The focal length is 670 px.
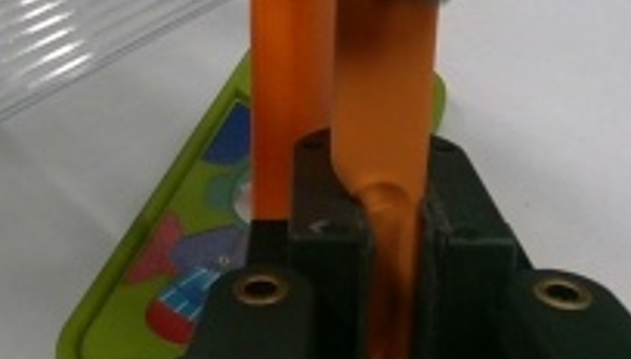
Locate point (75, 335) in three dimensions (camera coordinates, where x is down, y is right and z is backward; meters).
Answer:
(0.039, -0.060, -0.170)

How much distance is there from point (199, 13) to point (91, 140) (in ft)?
0.276

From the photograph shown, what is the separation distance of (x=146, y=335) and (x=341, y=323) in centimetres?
10.9

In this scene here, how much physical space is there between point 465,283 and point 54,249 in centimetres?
16.0

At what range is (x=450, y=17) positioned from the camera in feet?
0.965

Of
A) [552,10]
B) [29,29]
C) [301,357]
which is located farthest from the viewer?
[552,10]

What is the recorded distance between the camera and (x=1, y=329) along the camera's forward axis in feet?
0.606

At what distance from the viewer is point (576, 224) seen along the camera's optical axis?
0.711 ft

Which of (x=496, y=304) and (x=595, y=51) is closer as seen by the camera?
(x=496, y=304)

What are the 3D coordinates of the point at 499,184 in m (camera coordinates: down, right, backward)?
(0.001, 0.062, -0.228)

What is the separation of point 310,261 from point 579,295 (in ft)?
0.093

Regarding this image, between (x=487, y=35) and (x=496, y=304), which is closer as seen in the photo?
(x=496, y=304)

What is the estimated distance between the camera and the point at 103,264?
0.655ft

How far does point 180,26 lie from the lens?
11.06 inches

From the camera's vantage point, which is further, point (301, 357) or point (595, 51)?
point (595, 51)

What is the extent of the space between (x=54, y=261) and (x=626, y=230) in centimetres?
17.7

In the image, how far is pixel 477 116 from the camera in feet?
0.822

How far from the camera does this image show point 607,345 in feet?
0.206

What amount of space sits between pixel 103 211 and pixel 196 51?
0.086 m

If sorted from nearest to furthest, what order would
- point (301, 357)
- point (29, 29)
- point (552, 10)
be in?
point (301, 357), point (29, 29), point (552, 10)

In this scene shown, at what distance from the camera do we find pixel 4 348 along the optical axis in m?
0.182

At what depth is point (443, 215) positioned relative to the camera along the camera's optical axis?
3.12 inches

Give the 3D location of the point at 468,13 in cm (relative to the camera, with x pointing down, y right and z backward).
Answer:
(-7.4, 6.8, -29.6)
